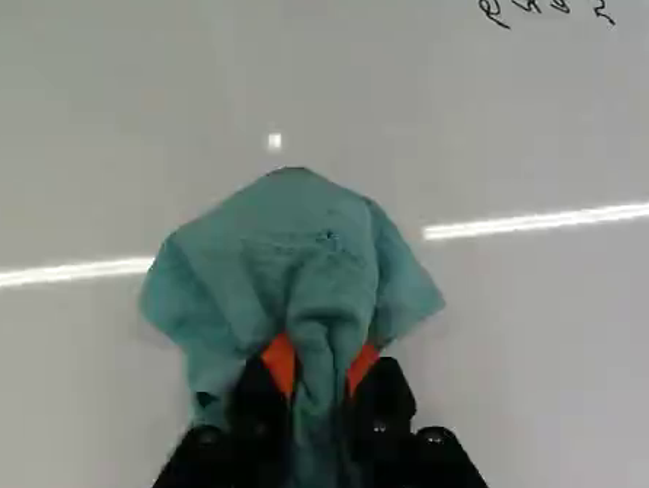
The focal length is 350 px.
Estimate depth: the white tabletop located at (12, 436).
about 17.9 cm

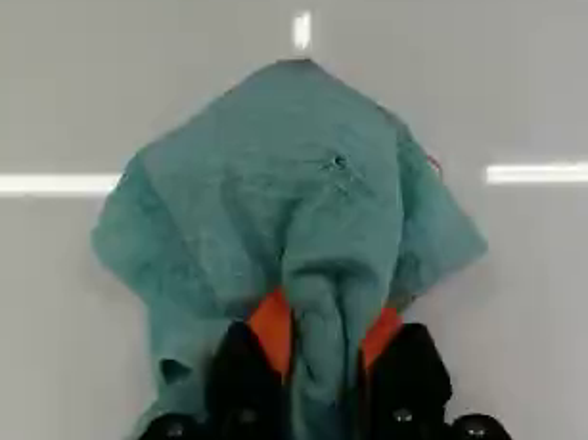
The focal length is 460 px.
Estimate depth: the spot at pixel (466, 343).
about 19.9 cm

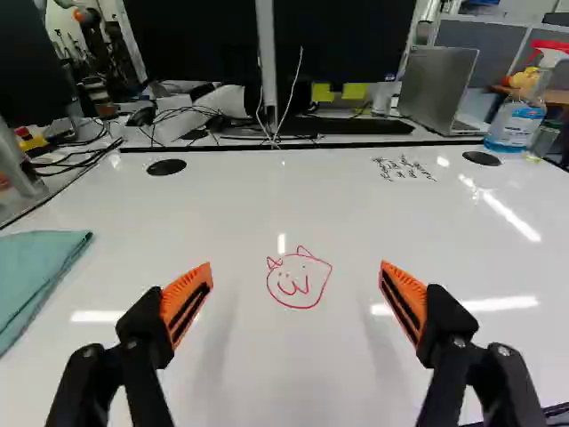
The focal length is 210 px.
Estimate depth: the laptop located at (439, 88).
about 65.9 cm

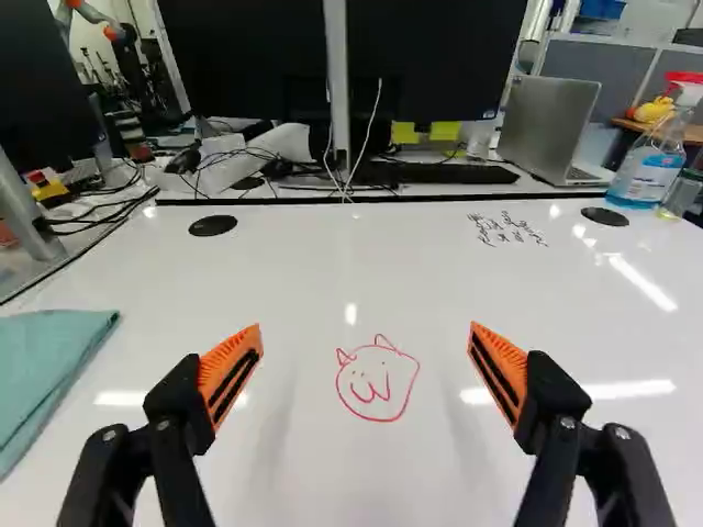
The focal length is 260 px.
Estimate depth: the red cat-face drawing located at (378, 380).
about 27.0 cm

